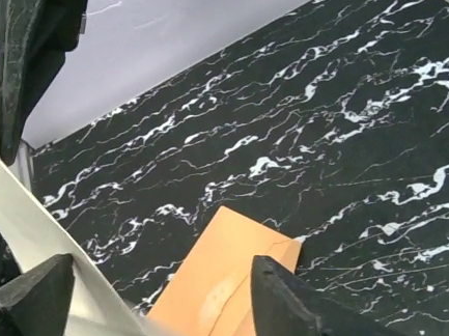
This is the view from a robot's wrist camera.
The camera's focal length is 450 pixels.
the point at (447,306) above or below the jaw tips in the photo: below
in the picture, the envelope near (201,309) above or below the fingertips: below
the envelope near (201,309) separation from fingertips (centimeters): 42.3
